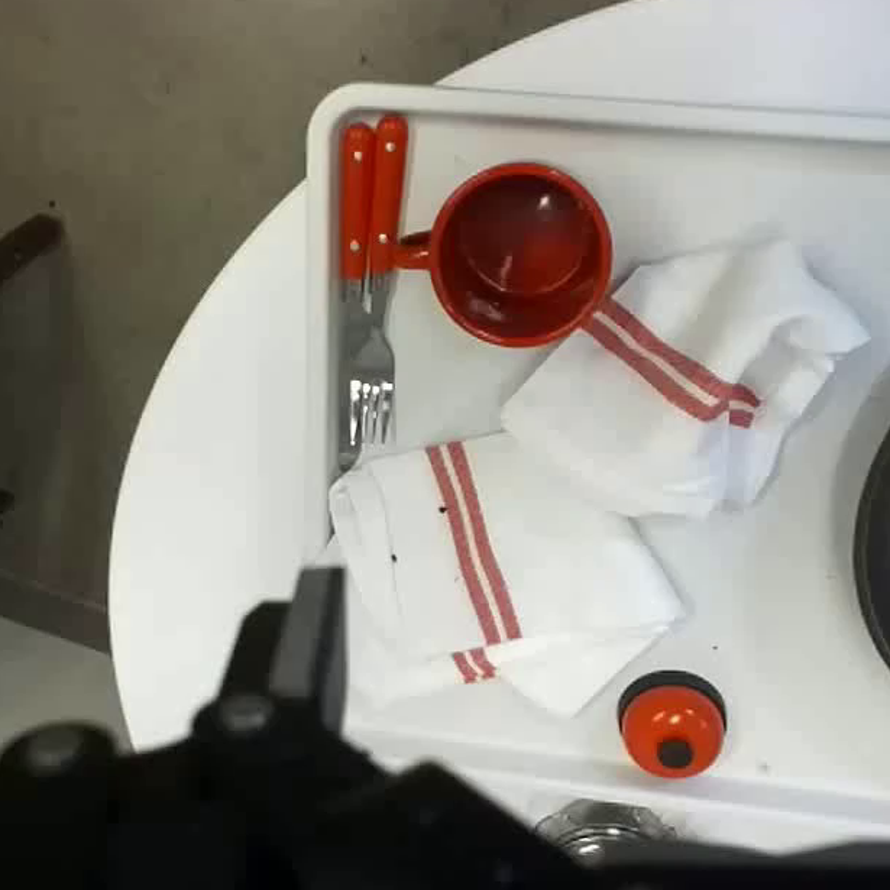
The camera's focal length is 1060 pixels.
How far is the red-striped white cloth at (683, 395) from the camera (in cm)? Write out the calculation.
True size ≈ 16.6 cm
Endpoints: (586, 493), (808, 271)
Apparent size = √((808 - 586)² + (493 - 271)²) = 314 px
Depth = focal length · true size / apparent size = 1060 · 16.6 / 314 = 56.0 cm
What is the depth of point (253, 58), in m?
1.347
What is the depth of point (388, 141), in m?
0.571
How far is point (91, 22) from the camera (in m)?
1.365
